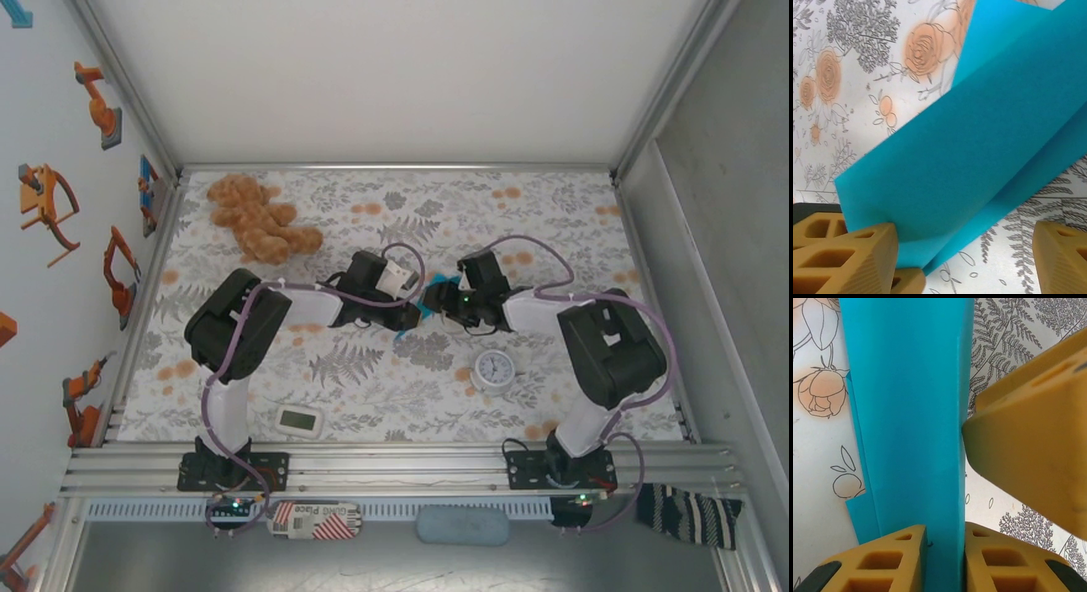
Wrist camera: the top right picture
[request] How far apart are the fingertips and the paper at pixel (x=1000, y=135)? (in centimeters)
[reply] 4.3 centimeters
